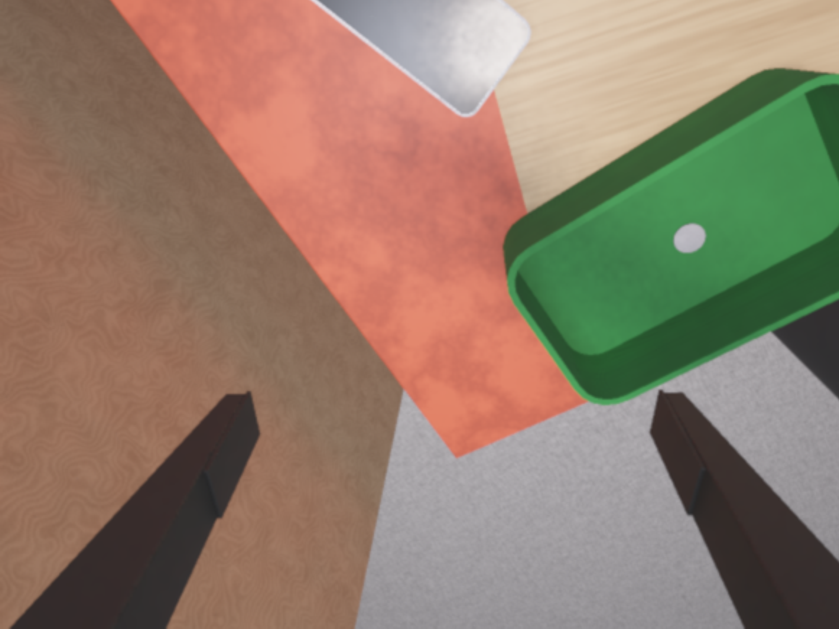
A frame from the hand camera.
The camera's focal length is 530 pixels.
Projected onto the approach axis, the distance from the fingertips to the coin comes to 282mm.
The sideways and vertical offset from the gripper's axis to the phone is 26mm left and 76mm up.
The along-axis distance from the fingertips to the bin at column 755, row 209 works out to 284mm.
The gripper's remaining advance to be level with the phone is 293mm.
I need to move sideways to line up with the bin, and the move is 223mm right.
